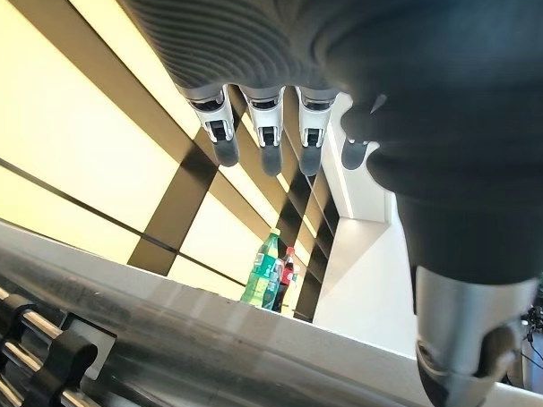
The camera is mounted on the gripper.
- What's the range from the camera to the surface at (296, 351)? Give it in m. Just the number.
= 0.151
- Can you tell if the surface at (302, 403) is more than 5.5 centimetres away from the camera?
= yes
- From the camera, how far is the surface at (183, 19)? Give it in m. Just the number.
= 0.072
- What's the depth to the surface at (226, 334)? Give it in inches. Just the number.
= 6.7
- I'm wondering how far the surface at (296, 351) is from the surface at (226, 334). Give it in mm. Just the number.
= 45
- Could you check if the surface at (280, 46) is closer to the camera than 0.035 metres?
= no
